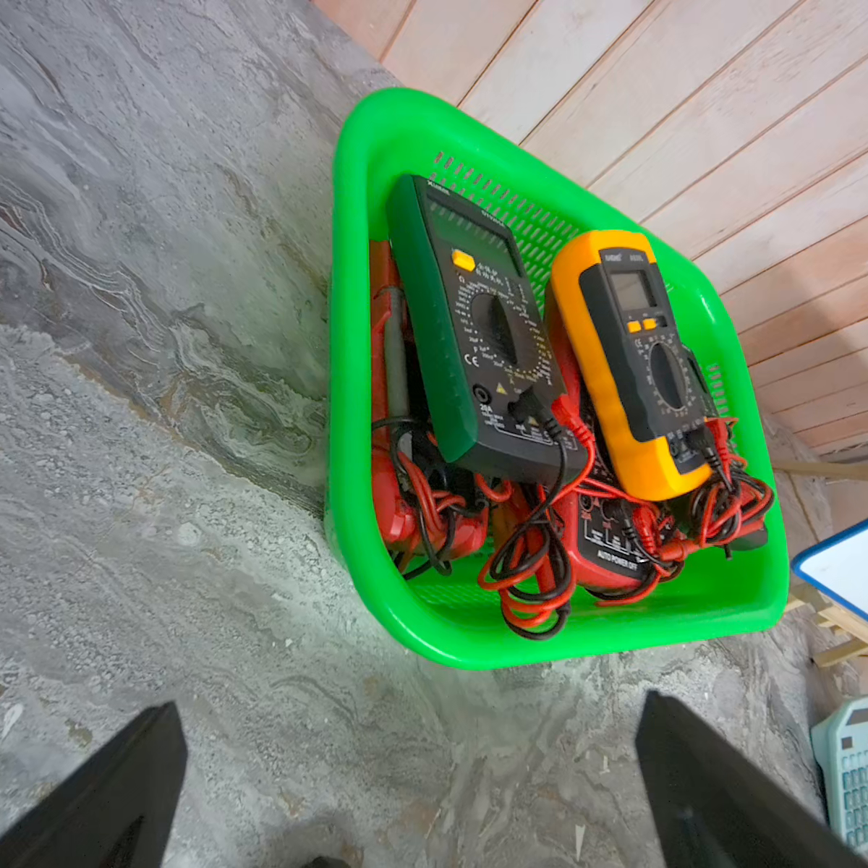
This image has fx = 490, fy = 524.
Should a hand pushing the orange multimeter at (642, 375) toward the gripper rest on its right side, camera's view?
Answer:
yes
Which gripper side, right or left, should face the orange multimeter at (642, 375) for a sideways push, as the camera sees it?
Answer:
right
